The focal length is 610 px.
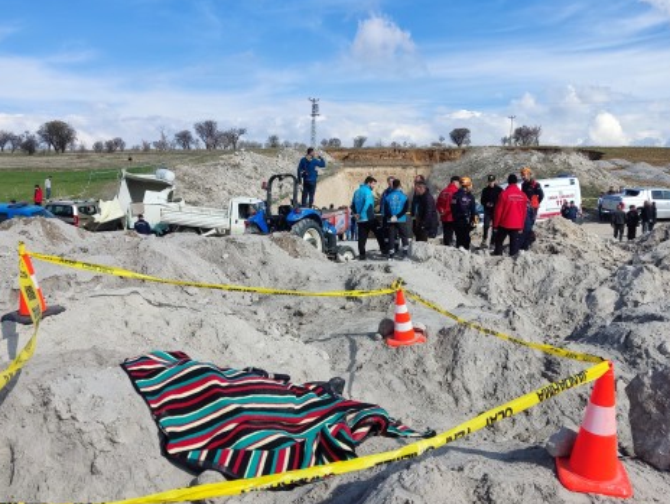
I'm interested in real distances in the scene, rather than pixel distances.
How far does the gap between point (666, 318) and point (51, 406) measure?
613cm

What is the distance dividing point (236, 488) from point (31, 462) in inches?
72.9

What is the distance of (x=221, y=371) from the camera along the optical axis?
17.2ft

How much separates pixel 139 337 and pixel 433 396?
2.91 meters

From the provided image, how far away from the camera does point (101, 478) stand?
404cm

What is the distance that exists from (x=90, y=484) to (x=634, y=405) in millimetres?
3523

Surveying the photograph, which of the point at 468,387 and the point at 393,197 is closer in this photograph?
the point at 468,387

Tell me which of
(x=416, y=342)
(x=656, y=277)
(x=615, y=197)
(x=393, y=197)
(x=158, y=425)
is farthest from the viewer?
(x=615, y=197)

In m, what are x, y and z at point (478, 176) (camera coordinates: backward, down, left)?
(-41.17, -5.09, -9.75)

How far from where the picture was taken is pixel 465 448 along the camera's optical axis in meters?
3.84

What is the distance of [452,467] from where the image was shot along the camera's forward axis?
10.9ft

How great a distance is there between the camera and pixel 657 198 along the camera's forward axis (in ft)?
82.9

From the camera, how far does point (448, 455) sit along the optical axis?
3.56 m

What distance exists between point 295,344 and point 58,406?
2769mm

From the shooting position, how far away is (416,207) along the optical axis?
12866 millimetres

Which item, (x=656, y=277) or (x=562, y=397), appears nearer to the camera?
(x=562, y=397)

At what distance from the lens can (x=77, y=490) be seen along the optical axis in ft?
13.0

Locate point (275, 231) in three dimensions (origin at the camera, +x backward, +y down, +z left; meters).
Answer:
(-13.41, -0.44, 1.30)

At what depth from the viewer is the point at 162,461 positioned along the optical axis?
4.23 metres

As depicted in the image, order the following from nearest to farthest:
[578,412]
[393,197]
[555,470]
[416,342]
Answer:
[555,470], [578,412], [416,342], [393,197]

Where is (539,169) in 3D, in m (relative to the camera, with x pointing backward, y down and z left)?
(-37.86, -5.15, -12.79)

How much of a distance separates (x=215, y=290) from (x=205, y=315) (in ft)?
7.32

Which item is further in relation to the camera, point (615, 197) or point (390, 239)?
point (615, 197)
